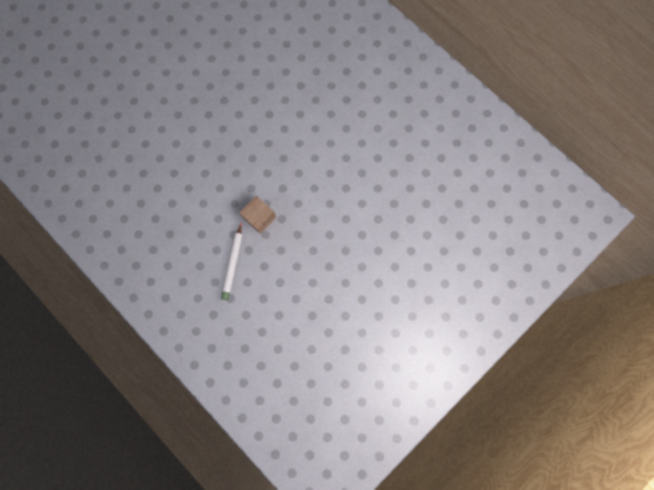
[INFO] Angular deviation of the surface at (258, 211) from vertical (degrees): 90
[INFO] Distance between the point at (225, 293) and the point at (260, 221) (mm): 126
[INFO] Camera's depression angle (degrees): 78
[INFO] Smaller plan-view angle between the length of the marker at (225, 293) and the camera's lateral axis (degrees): 80
